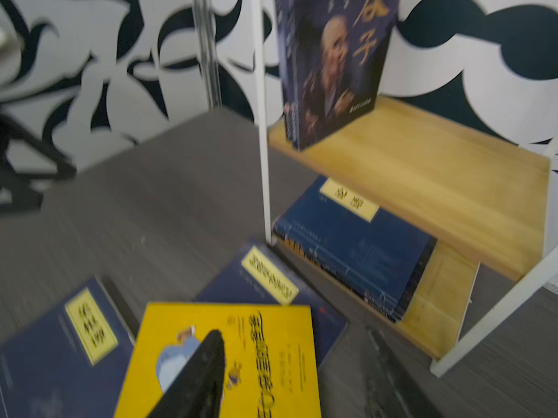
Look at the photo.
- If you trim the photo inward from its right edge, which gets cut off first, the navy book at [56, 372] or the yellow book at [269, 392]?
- The yellow book.
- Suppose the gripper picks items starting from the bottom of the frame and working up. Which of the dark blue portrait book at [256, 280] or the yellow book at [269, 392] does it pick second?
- The dark blue portrait book.
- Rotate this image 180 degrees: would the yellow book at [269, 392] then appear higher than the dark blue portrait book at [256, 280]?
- Yes.
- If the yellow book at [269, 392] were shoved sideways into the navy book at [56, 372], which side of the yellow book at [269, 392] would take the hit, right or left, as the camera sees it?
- Left.
